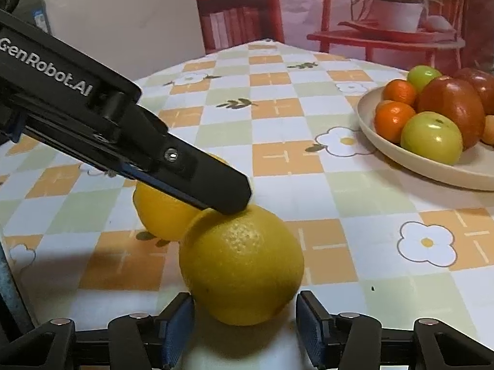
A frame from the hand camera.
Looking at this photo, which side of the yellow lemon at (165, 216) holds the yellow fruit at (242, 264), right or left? Right
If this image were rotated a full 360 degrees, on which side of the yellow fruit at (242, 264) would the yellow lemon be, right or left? Left
